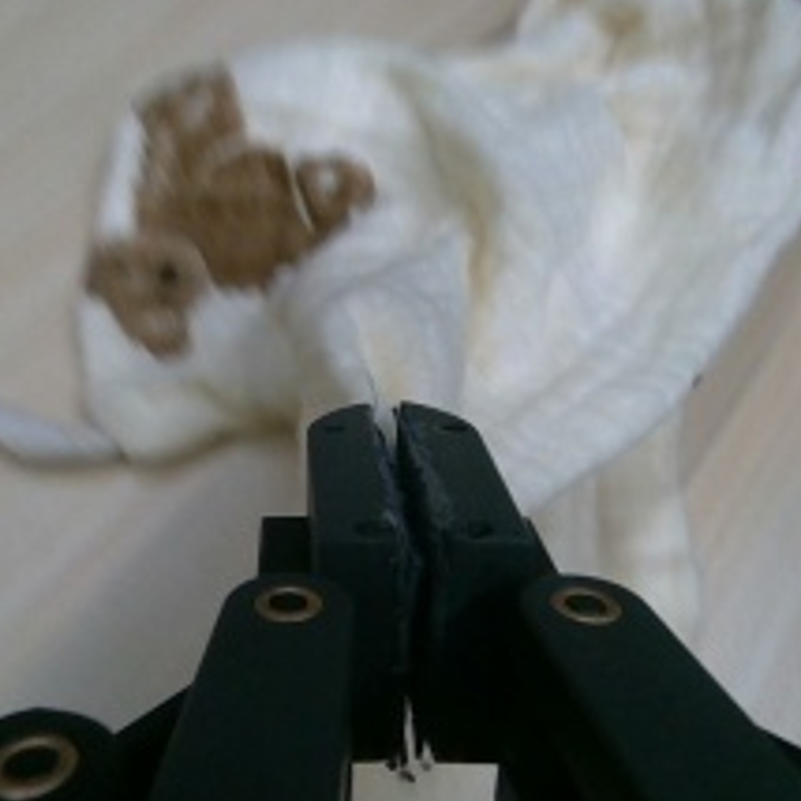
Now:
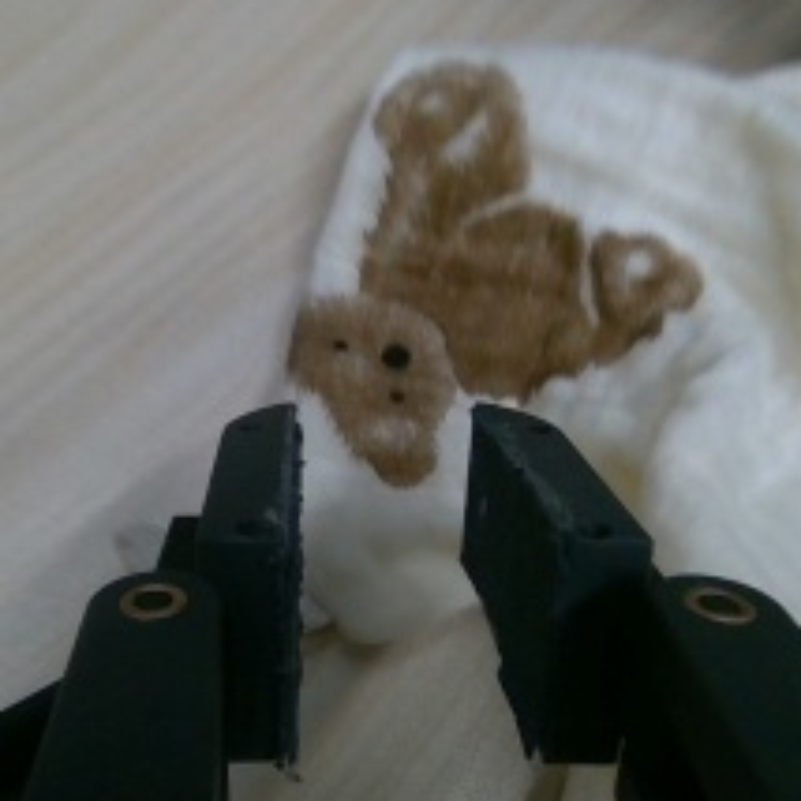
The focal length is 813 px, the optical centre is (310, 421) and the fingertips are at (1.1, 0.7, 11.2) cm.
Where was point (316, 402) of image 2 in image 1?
[105, 313]
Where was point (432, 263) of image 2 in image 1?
[188, 201]
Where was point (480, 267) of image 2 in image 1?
[224, 200]
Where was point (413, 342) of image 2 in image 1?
[178, 260]
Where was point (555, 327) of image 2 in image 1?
[283, 235]
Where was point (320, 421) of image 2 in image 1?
[109, 325]
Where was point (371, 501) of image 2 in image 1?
[146, 370]
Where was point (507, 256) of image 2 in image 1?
[242, 189]
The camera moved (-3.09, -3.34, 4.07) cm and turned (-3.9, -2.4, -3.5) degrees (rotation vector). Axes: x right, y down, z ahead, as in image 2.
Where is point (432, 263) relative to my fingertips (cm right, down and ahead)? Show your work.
In image 1: (188, 201)
Lens distortion: small
Corrected for the turn = (188, 201) rotated by (3.9, 2.4, 3.5) degrees = (236, 136)
Disparity in x = 236 - 432 = -196 px
Pixels from centre = 236 - 310 = -74 px
Depth = (focal length * move right - pixels from centre * move ahead) / disparity = (813 * (-3.09) - (-74) * 4.07) / (-196) = (-2512.17 - (-301.18)) / (-196) = -2210.99 / (-196) = 11.3 cm
Right of the camera = (x - centre x) * depth / focal length = (432 - 310) * 11.3 / 813 = 1.7 cm
Down from the camera = (y - centre y) * depth / focal length = (263 - 421) * 11.3 / 813 = -2.2 cm
Offset = (right, down, depth) - fingertips = (1.7, -2.2, 11.3) - (1.1, 0.7, 11.2) = (0.6, -2.9, 0.1) cm
Would closing now pinch that exact spot? no
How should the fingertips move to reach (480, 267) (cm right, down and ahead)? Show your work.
In image 1: (224, 200)
Lens distortion: small
Corrected for the turn = (224, 200) rotated by (3.9, 2.4, 3.5) degrees = (272, 136)
Disparity in x = 272 - 480 = -208 px
Pixels from centre = 272 - 310 = -38 px
Depth = (focal length * move right - pixels from centre * move ahead) / disparity = (813 * (-3.09) - (-38) * 4.07) / (-208) = (-2512.17 - (-154.66)) / (-208) = -2357.51 / (-208) = 11.3 cm
Right of the camera = (x - centre x) * depth / focal length = (480 - 310) * 11.3 / 813 = 2.4 cm
Down from the camera = (y - centre y) * depth / focal length = (267 - 421) * 11.3 / 813 = -2.1 cm
Offset = (right, down, depth) - fingertips = (2.4, -2.1, 11.3) - (1.1, 0.7, 11.2) = (1.3, -2.8, 0.1) cm
Would closing now pinch that exact spot? no
